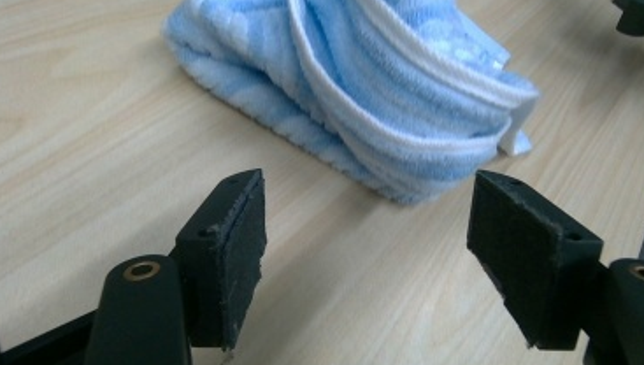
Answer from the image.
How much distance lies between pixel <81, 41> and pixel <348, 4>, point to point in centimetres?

11.9 centimeters

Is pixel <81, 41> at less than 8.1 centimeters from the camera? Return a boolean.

False

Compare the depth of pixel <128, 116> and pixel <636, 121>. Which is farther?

Pixel <636, 121>

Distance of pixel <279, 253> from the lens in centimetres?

14.7 centimeters

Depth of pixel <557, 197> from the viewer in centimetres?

20.2 centimeters

